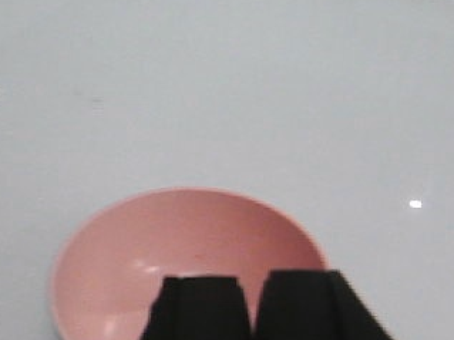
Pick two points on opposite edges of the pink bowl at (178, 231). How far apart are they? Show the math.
True span ~ 13.1 cm
Opposite edges: (54, 316), (288, 217)
Span in pixels = sqrt((288 - 54)**2 + (316 - 217)**2) = 254 px
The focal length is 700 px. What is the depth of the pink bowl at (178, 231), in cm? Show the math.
Depth = focal length * true span / span in pixels = 700 * 13.1 / 254 = 36.1 cm
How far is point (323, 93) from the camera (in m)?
0.612
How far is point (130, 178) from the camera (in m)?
0.488
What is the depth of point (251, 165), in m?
0.513
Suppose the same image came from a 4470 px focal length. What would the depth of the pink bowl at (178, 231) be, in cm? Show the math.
Depth = focal length * true span / span in pixels = 4470 * 13.1 / 254 = 230.5 cm
